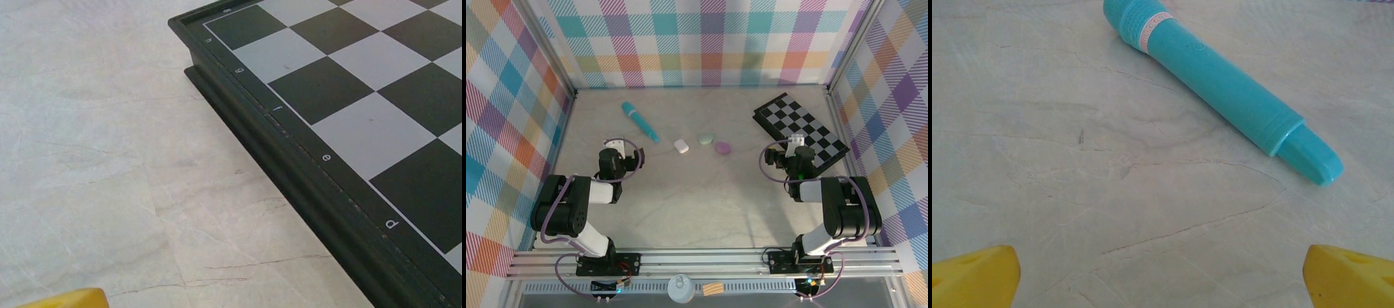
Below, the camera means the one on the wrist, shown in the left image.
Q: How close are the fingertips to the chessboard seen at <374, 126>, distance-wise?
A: 3.9 inches
